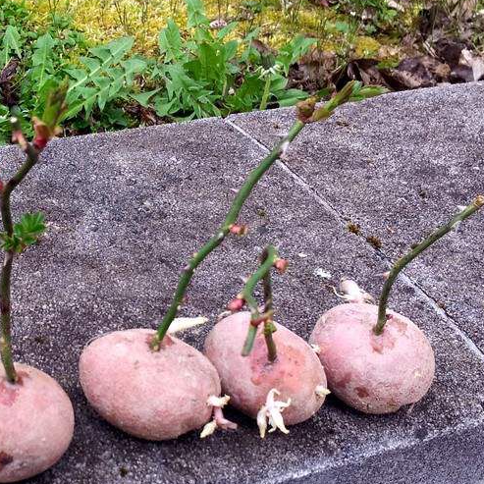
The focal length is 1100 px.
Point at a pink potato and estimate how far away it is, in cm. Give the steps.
Pixel: (148, 384)
Endpoints: (80, 362), (213, 407)
Size in the image = √((213 - 80)² + (407 - 362)²) = 140 px
Real size ≈ 7.5 cm
Distance from the camera = focal length × real size / size in the image = 1100 × 7.5 / 140 = 58.9 cm
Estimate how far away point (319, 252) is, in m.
0.778
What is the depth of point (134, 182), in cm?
84.9
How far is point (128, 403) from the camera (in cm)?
58.6
